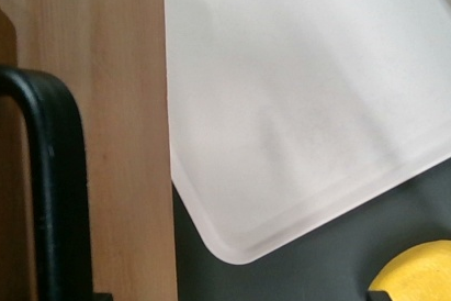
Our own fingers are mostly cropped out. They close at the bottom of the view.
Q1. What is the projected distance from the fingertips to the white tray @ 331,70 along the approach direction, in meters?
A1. Still 0.190 m.

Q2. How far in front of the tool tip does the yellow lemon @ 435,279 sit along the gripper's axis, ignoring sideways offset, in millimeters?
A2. 118 mm forward.

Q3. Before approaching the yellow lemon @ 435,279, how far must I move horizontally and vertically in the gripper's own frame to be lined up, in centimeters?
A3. The gripper should go 12.2 cm to the right and 4.5 cm down.

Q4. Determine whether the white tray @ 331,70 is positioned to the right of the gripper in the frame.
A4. yes

